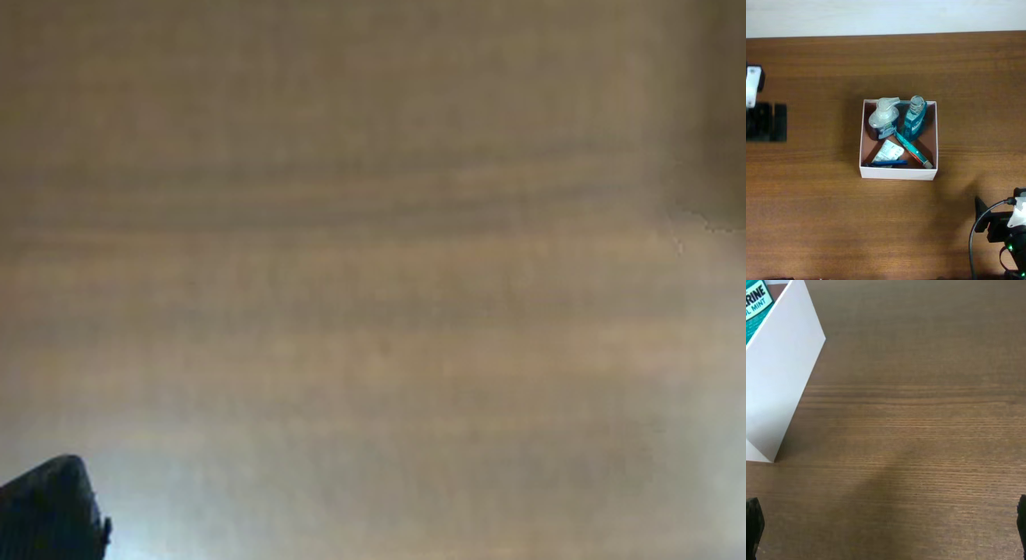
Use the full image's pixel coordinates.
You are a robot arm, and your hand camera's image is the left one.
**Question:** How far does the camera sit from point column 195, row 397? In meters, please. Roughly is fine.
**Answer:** about 0.40 meters

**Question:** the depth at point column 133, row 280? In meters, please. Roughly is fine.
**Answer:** about 0.40 meters

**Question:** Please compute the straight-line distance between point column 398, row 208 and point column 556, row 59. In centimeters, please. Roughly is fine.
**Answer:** about 11 centimeters

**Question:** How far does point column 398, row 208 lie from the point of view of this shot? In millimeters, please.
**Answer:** about 379 millimeters

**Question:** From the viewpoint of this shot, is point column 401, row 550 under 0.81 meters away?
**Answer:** yes

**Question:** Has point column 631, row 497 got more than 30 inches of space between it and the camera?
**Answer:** no

